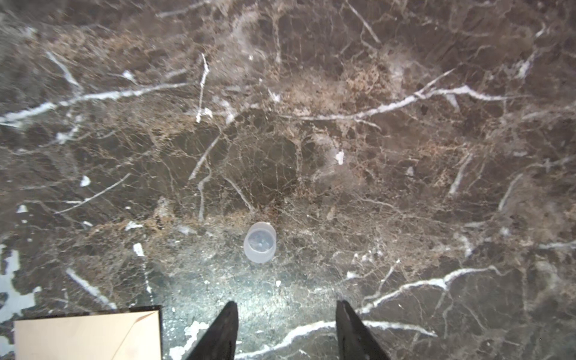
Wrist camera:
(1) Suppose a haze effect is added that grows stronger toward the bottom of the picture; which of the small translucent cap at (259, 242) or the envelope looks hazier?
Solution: the envelope
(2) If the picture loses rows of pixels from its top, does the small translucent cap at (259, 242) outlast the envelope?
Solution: no
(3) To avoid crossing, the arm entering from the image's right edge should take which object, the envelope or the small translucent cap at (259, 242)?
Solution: the small translucent cap
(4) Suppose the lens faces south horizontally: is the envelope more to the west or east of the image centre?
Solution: east
